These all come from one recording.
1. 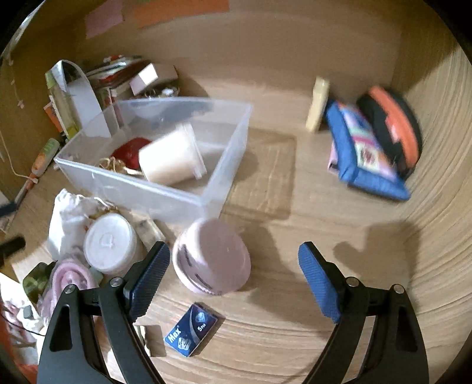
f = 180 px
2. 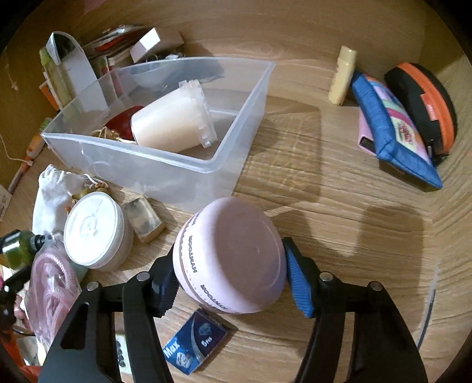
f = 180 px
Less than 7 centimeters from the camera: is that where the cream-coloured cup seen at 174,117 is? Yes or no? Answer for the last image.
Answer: No
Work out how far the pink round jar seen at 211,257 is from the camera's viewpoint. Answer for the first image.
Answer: About 12.1 centimeters
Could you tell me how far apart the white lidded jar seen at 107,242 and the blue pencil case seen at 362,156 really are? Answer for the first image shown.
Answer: About 29.1 centimeters
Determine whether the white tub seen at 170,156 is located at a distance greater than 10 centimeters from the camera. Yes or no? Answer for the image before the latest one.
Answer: Yes
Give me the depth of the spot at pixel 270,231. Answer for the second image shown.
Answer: About 9.4 centimeters
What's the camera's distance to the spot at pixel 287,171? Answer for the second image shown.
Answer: About 16.4 centimeters
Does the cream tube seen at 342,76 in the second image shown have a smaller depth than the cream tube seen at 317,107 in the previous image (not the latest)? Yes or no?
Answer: Yes
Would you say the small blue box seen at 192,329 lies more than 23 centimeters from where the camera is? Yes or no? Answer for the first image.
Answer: No
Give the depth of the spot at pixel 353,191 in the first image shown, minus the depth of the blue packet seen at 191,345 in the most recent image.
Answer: 12.6 centimeters
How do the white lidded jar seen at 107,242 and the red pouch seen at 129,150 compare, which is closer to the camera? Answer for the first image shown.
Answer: The white lidded jar
